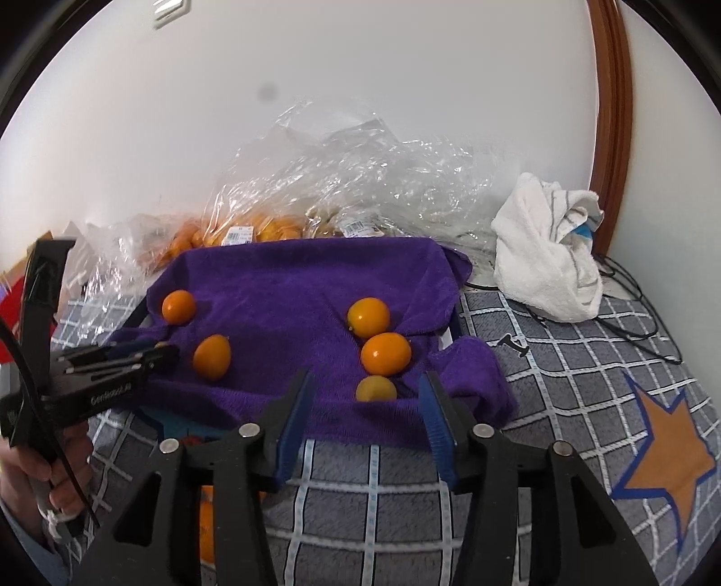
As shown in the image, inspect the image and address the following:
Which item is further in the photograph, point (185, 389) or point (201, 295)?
point (201, 295)

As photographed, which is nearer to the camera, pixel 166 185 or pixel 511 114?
pixel 511 114

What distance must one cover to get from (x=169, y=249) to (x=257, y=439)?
16.66 inches

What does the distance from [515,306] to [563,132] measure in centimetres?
38.0

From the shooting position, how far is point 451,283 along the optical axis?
0.237 m

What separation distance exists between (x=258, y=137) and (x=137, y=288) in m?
0.305

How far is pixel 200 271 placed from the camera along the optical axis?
312mm

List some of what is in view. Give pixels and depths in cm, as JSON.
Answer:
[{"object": "small yellow fruit", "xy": [376, 389], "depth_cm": 16.9}, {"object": "grey checked bedspread", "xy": [563, 370], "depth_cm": 19.2}, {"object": "white cloth", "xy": [547, 266], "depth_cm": 21.6}]

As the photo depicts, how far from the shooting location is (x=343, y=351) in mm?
221

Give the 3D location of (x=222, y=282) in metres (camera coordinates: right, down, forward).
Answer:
(-0.178, -0.030, 0.309)

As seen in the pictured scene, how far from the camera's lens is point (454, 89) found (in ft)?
1.042

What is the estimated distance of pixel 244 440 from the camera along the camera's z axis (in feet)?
0.221

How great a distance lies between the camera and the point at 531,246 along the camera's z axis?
0.772ft

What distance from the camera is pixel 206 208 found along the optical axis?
38.6cm

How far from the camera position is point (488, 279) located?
0.979 feet

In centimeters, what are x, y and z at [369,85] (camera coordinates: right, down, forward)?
(0.5, -33.8, 32.3)

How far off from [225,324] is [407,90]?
41.1 centimetres

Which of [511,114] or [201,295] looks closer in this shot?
[201,295]
